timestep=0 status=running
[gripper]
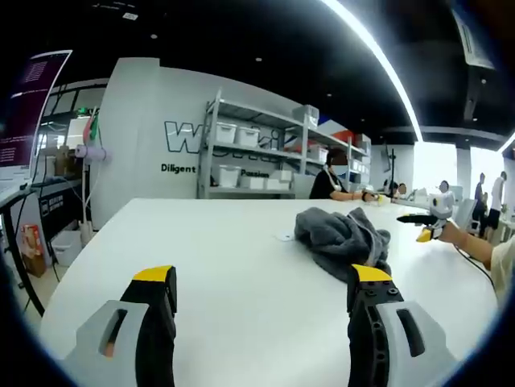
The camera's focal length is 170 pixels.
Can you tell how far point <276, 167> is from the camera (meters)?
Point <276, 167> sits about 3.19 m away.
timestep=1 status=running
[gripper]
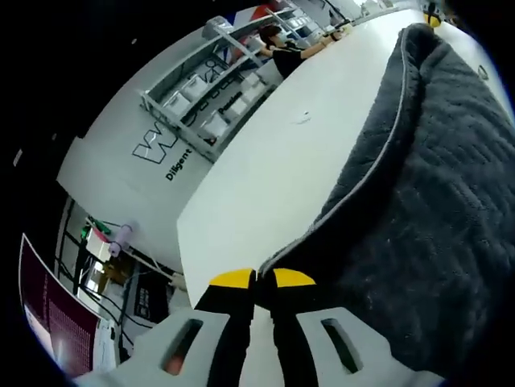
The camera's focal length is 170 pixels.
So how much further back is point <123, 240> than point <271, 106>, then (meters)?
I'd say 0.65 m.
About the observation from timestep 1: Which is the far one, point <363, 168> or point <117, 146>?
Point <117, 146> is the farther one.
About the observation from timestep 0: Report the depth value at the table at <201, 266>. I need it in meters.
It's about 0.25 m away.
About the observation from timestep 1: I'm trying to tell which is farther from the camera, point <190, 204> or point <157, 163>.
Point <157, 163> is further away.
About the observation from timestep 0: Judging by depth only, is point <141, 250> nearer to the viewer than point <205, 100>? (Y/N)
Y
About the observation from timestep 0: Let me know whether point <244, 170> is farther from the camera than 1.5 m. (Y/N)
Y
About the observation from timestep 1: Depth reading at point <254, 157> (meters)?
The depth is 0.45 m.
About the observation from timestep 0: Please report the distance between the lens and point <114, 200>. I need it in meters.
1.67 m or so.
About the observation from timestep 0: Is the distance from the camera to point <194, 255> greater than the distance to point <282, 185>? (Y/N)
N
